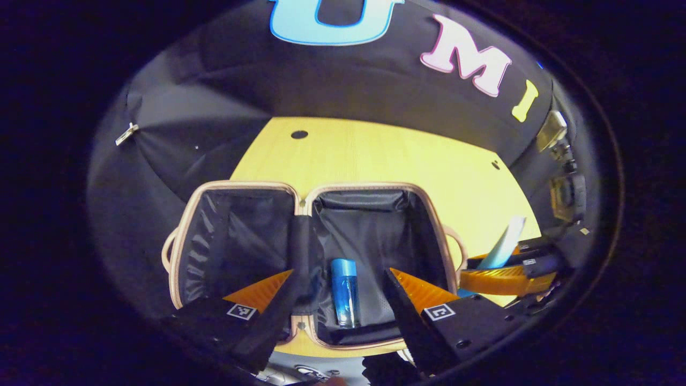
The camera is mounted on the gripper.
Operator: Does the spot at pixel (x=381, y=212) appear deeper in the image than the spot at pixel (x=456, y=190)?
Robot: nope
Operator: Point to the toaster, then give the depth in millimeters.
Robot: I can't tell, because I don't see any toaster.
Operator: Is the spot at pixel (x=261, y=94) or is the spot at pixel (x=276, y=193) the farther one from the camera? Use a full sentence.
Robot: Out of the spot at pixel (x=261, y=94) and the spot at pixel (x=276, y=193), the one further from the camera is the spot at pixel (x=261, y=94).
